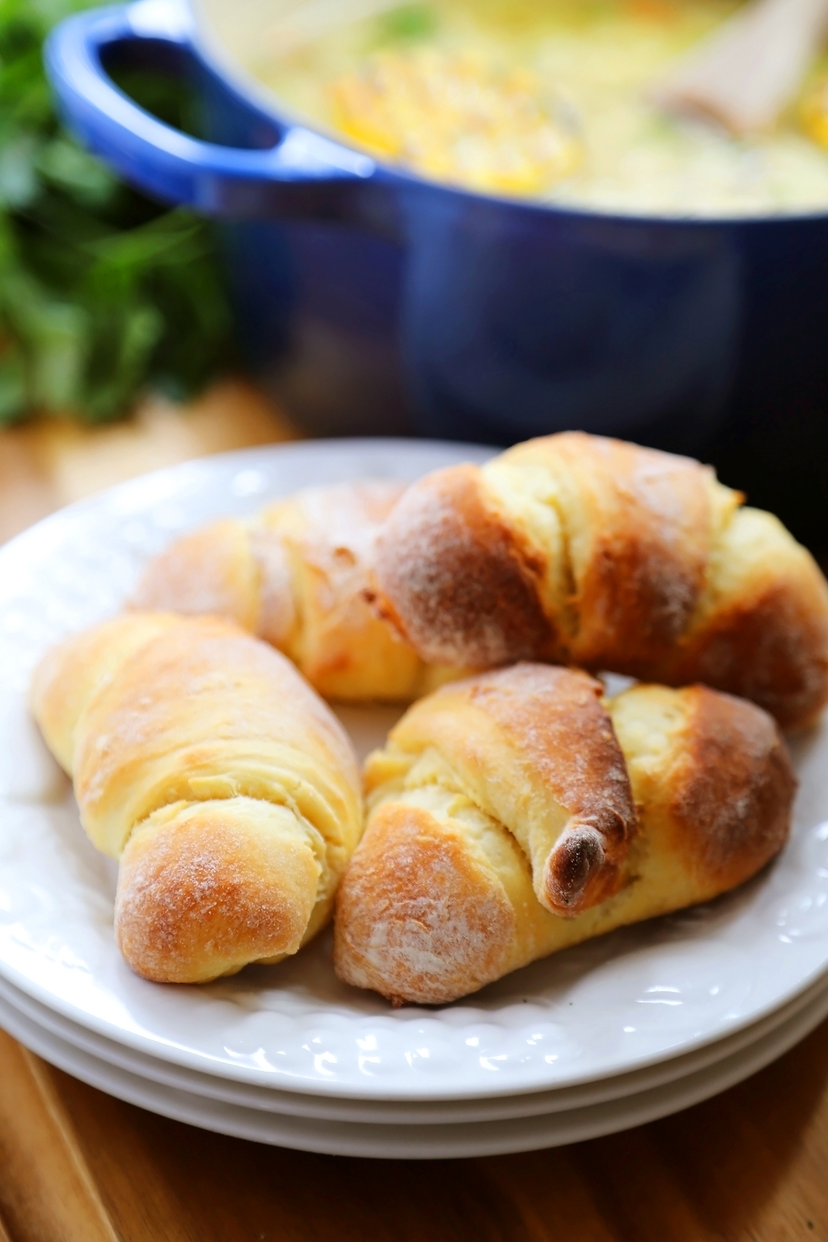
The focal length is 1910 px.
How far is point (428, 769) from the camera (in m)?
0.442
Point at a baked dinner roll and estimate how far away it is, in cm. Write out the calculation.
Location: (547, 821)
Edges: (339, 903), (779, 739)
Apparent span = sqrt((779 - 339)^2 + (903 - 739)^2) = 470 px
Physical span: about 10.5 cm
Depth = focal length * physical span / apparent span = 1910 * 10.5 / 470 = 42.7 cm
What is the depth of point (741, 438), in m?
0.565
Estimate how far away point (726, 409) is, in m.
0.556
